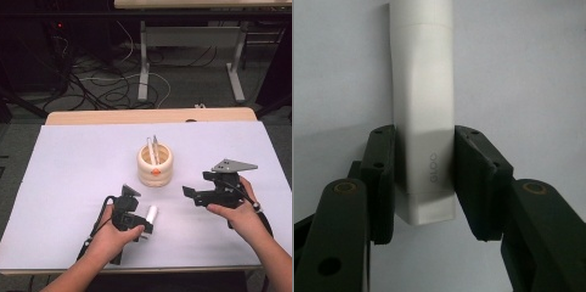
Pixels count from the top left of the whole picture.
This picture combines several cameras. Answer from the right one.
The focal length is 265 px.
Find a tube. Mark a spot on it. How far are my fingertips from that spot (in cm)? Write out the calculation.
Where the fingertips would meet: pixel (429, 150), depth ≈ 11.2 cm
Tube: pixel (422, 91), depth ≈ 8.7 cm
Ahead = object depth − fingertip depth = 8.7 − 11.2 = -2.5 cm
Right of the fingertips ≈ -0.4 cm
Down from the fingertips ≈ -2.0 cm
Straight-line distance = √(ahead² + right² + down²) = √((-2.5)² + (-0.4)² + (-2.0)²) = 3.2 cm
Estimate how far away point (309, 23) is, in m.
0.097
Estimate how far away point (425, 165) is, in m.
0.090
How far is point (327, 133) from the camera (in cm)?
10.0
